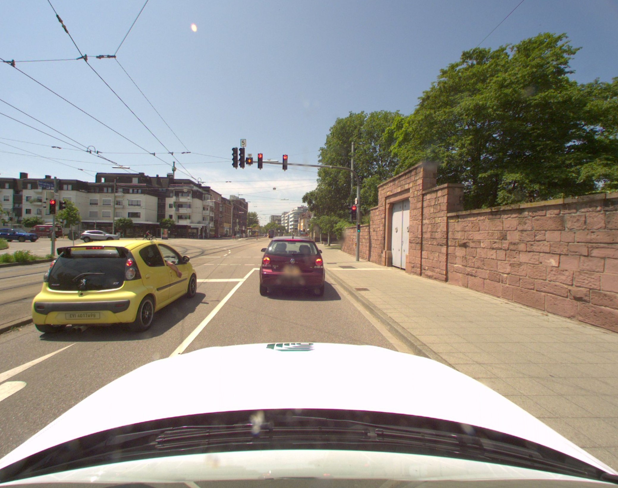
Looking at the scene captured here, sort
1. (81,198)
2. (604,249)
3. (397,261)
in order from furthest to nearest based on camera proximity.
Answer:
(81,198) → (397,261) → (604,249)

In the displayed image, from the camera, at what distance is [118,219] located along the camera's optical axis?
2290 inches

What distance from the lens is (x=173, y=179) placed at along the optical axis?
238 feet

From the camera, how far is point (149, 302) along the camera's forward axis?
459 cm

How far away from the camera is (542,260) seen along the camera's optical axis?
5.59 m

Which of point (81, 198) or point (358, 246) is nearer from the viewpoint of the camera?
point (358, 246)

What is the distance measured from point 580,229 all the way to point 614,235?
0.51m

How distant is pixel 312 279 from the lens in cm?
688

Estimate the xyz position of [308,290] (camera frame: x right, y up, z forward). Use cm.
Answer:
(-4, -113, 726)

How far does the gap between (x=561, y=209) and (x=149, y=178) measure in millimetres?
80344

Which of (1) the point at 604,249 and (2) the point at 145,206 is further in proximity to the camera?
(2) the point at 145,206

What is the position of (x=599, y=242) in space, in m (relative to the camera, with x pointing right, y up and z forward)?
(4.26, 0.03, 4.64)

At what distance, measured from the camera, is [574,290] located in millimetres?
4993

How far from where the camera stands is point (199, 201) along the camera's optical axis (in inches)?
2871

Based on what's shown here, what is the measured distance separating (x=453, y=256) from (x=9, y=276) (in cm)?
1392

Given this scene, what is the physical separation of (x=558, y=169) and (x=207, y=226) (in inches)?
2757

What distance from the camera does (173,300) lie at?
5.63 metres

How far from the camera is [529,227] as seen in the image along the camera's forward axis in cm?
586

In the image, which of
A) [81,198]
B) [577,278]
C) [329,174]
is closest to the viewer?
[577,278]

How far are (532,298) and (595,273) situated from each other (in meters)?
1.25

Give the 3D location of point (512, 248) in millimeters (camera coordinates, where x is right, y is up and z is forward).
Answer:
(4134, -77, 6305)

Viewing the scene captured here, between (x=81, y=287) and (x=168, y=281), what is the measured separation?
1.47 m

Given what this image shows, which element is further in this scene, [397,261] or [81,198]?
[81,198]
